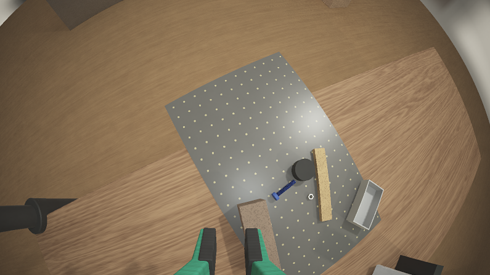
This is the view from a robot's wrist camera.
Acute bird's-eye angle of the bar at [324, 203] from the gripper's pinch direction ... 85°
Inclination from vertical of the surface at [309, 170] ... 90°
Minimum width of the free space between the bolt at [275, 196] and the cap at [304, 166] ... 0.5 centimeters
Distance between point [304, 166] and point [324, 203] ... 8.2 centimeters
